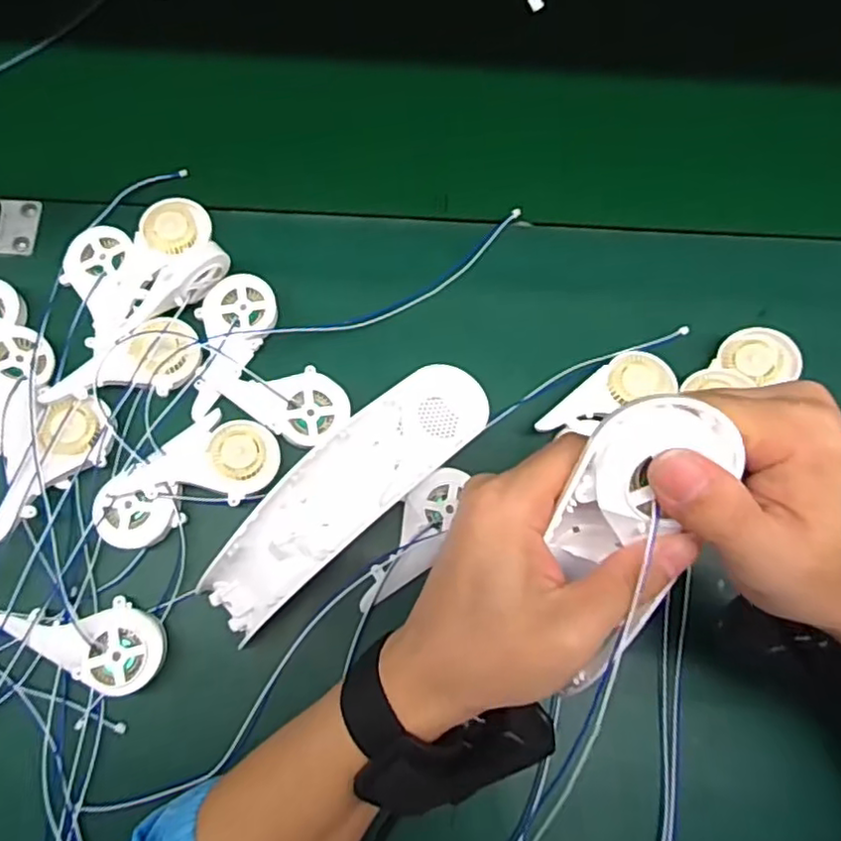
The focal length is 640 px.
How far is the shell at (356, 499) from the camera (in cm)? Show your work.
Opposite edges: (213, 606), (470, 374)
Physical size: about 19.4 cm
Size in the image = sqrt((470 - 213)^2 + (606 - 374)^2) = 346 px
Distance from the camera = focal length * physical size / size in the image = 640 * 19.4 / 346 = 35.9 cm
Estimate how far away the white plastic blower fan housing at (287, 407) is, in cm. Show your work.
Opposite edges: (233, 380), (322, 440)
Physical size: about 6.5 cm
Size in the image = sqrt((322 - 233)^2 + (440 - 380)^2) = 107 px
Distance from the camera = focal length * physical size / size in the image = 640 * 6.5 / 107 = 38.9 cm
